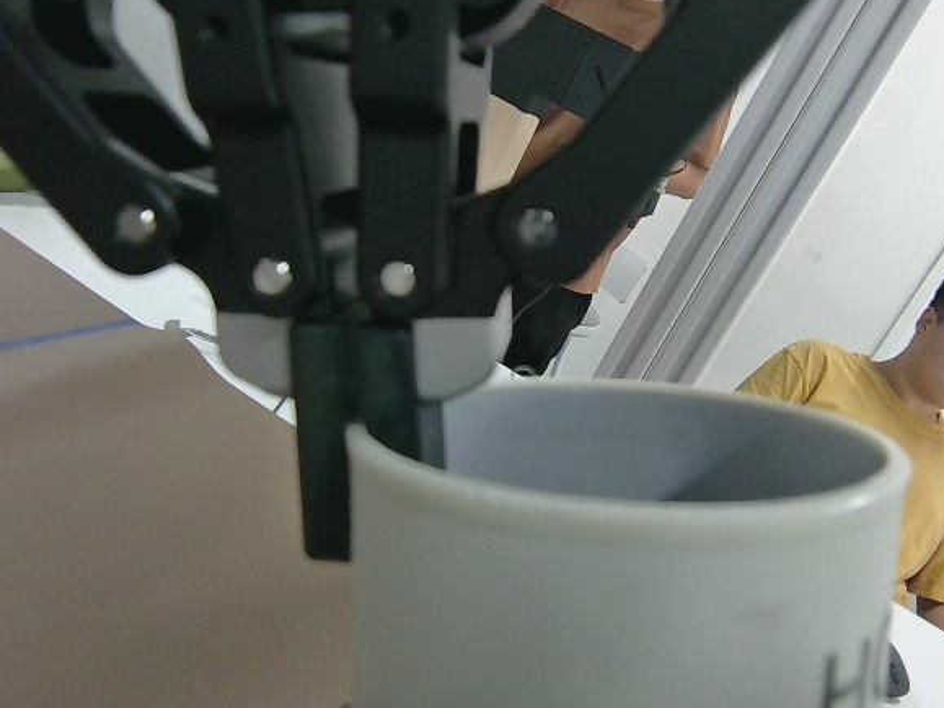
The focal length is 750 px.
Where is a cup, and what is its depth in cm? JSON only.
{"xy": [621, 544], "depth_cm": 8.5}
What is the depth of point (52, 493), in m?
0.436
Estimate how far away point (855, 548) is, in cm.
9.4
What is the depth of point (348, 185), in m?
0.107
